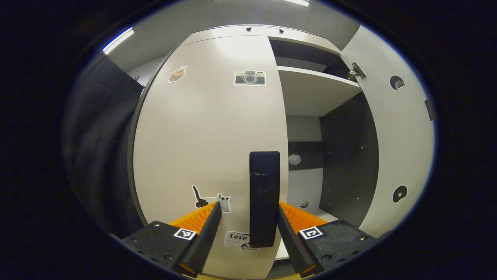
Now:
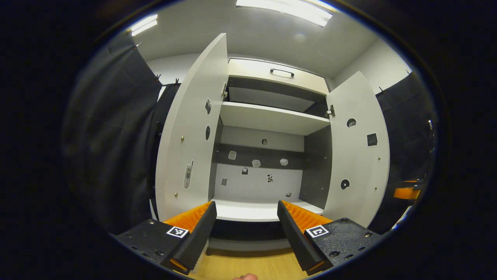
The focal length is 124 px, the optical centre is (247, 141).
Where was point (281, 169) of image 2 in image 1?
[292, 170]
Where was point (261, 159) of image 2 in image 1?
hidden
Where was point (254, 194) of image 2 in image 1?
hidden
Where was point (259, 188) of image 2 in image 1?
hidden
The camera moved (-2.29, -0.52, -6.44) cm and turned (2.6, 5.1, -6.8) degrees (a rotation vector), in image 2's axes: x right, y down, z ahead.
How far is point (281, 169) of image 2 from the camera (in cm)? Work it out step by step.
Same point in image 1: (292, 170)
Lens distortion: too large to triangulate
Estimated depth: about 20.0 cm
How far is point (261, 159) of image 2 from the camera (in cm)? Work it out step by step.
Same point in image 1: hidden, so can't triangulate
Estimated depth: about 20.3 cm
